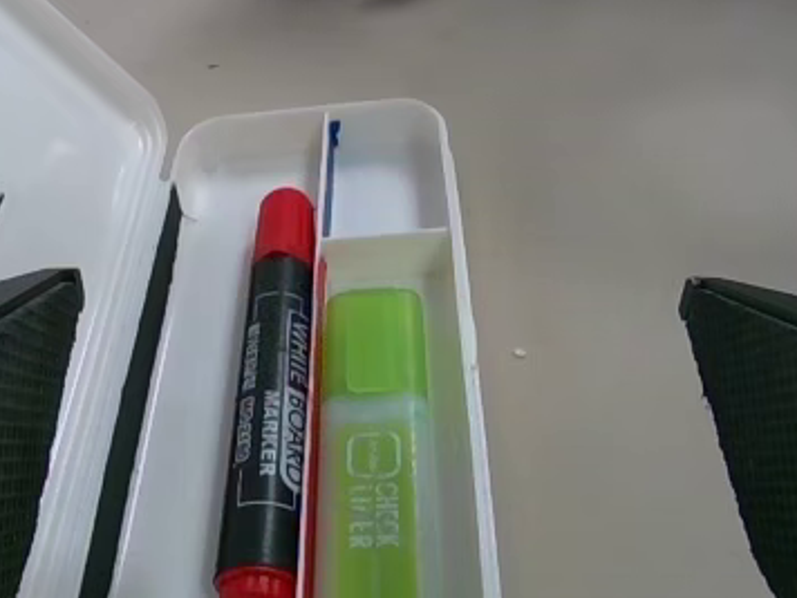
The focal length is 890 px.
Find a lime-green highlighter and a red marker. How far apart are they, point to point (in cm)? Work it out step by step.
Lime-green highlighter: pixel (381, 520), depth ≈ 19.3 cm
Red marker: pixel (263, 402), depth ≈ 21.7 cm
Difference across the image ≈ 3.5 cm
Depth difference = 21.7 - 19.3 = 2.4 cm
Distance = √(difference across the image² + depth difference²) = √(3.5² + 2.4²) = 4.2 cm
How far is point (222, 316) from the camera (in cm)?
25.2
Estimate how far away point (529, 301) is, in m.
0.239
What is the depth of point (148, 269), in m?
0.245
